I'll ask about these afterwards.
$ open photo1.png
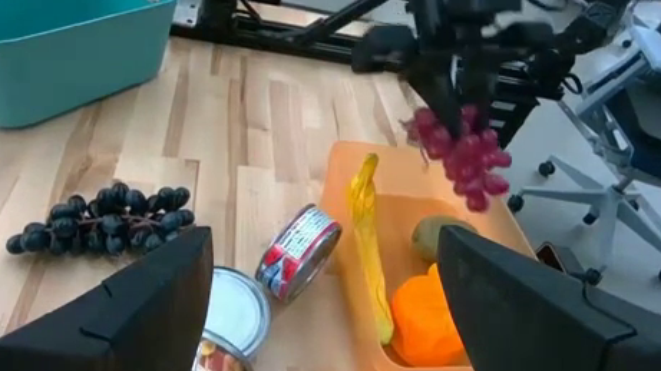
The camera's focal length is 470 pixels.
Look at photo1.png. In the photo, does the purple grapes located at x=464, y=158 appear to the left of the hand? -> No
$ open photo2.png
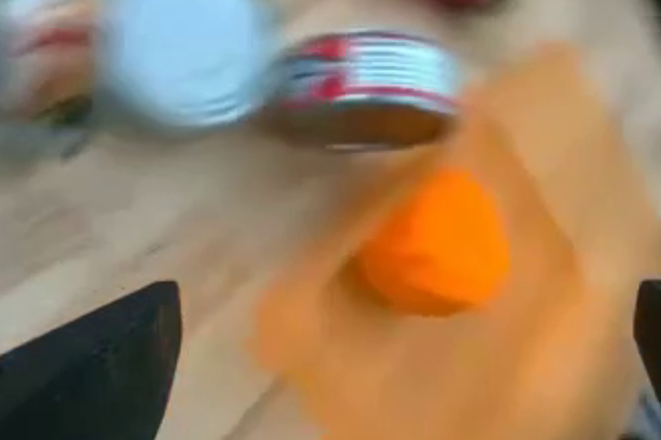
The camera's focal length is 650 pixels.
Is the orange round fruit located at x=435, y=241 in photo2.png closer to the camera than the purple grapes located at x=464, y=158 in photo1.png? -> Yes
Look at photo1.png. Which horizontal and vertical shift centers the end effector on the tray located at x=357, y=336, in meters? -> Right by 0.050 m, down by 0.221 m
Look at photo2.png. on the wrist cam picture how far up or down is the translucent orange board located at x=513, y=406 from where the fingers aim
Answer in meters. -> Down by 0.203 m
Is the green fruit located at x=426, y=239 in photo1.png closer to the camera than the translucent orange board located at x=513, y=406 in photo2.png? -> No
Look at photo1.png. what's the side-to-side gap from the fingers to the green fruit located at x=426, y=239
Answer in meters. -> Right by 0.137 m
